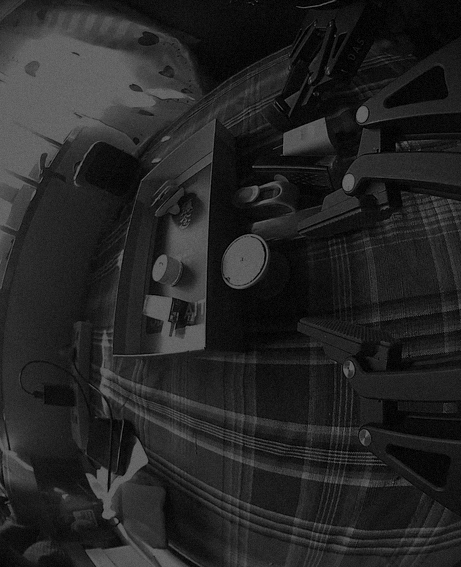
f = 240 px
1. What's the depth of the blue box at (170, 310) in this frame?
0.197 metres
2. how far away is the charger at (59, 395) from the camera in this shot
0.323 metres
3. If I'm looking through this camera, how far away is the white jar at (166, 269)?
0.214 metres
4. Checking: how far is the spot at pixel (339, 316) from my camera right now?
0.122 metres
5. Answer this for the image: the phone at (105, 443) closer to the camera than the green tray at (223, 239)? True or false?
false
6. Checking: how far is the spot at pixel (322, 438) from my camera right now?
0.106 metres
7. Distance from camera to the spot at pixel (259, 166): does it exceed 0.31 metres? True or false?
false
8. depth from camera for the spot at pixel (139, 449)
0.192 metres
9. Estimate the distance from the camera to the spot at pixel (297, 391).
0.126 metres
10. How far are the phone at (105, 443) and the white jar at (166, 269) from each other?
0.253 metres
